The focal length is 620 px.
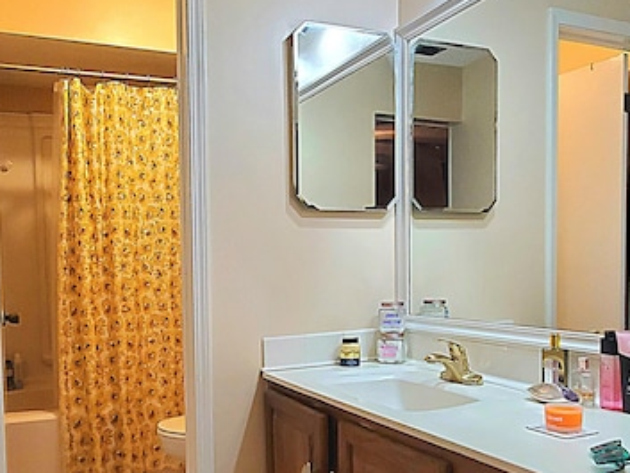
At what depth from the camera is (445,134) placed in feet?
7.57

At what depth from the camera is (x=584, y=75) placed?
180 centimetres

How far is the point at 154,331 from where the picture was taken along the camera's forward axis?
3084mm

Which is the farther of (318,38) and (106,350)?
(106,350)

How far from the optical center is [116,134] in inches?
120

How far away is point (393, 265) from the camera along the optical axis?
2426 mm

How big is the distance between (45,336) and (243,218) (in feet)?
7.27

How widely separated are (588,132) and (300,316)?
1055mm

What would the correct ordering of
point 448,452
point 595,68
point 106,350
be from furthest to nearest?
point 106,350, point 595,68, point 448,452

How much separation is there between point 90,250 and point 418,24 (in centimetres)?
178

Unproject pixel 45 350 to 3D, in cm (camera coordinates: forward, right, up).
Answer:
(365, -168, -71)

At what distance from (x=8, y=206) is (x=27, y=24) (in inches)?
47.1

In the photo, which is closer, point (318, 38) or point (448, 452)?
point (448, 452)

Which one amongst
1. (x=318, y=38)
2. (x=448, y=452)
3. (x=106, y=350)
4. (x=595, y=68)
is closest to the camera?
(x=448, y=452)

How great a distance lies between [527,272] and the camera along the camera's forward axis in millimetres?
1982

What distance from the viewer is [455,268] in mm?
2235

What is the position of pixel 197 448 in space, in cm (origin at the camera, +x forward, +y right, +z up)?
(201, -40, -72)

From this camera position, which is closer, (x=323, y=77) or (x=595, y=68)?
(x=595, y=68)

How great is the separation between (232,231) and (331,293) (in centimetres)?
45

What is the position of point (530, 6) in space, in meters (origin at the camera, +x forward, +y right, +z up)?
(1.97, 0.62, 0.67)

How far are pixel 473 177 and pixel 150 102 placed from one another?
1.72 metres

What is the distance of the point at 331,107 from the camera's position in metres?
2.31

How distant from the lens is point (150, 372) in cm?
307
